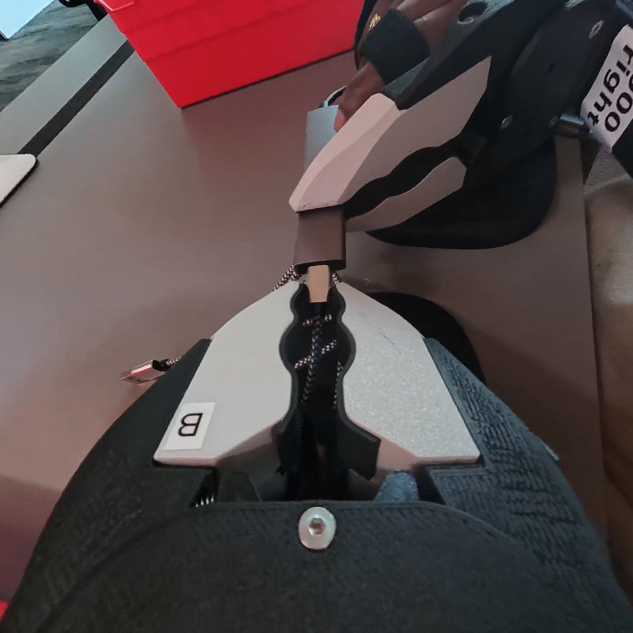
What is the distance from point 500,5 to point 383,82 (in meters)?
0.045

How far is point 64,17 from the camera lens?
3333 mm

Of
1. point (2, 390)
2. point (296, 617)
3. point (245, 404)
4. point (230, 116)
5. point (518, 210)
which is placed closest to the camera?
point (296, 617)

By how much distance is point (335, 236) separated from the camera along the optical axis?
0.133 metres

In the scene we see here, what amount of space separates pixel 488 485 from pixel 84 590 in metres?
0.065

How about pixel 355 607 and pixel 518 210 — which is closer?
pixel 355 607

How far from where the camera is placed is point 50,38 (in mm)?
3128

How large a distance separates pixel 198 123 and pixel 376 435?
38.5 cm

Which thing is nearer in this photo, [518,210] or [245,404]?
[245,404]

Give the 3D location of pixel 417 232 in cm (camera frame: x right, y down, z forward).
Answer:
(6.3, -5.3, 19.4)

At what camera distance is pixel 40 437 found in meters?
0.206

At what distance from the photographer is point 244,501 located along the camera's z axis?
2.25 inches

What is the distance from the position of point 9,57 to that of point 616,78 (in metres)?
5.032

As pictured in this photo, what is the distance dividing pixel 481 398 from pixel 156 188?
330 mm

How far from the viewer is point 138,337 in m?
0.225

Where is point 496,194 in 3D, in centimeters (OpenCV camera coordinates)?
(10.8, -7.3, 18.6)

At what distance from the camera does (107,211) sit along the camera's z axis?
305 mm

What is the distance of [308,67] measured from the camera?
0.339 m

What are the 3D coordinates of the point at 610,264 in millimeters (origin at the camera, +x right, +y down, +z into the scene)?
(158, -28, 167)

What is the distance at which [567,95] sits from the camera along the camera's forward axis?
5.80 inches

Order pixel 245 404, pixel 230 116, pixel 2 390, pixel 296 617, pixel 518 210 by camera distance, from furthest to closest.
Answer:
pixel 230 116 > pixel 2 390 > pixel 518 210 > pixel 245 404 > pixel 296 617

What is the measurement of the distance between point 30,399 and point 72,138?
13.74 inches

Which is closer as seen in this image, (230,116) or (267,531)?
(267,531)
